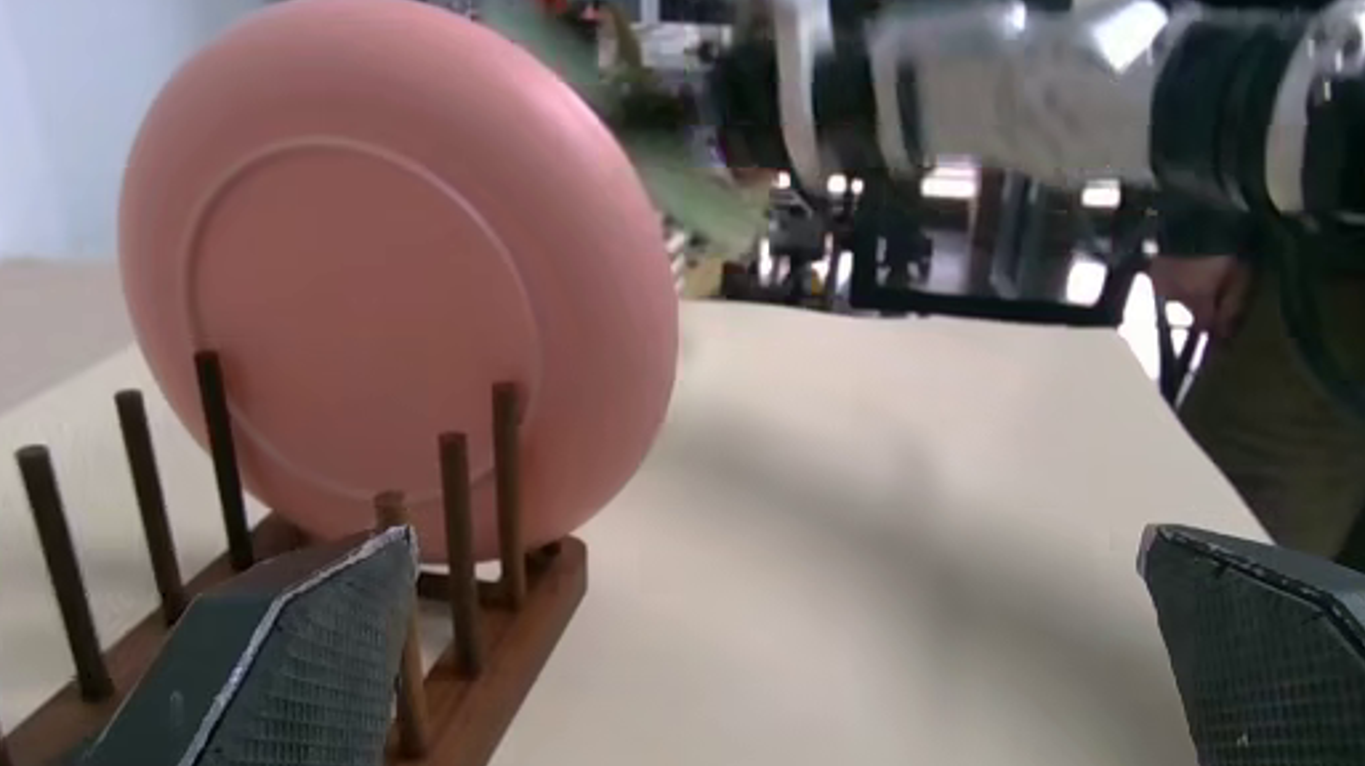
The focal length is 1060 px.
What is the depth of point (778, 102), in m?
0.437
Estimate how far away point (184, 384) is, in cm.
35.0
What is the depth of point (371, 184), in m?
0.303
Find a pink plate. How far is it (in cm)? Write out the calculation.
Location: (395, 280)
Opposite edges: (155, 101), (613, 498)
Apparent size = sqrt((613 - 155)**2 + (498 - 101)**2) = 606 px
Physical size ~ 18.8 cm
Distance from the camera = focal length * physical size / apparent size = 1060 * 18.8 / 606 = 32.9 cm
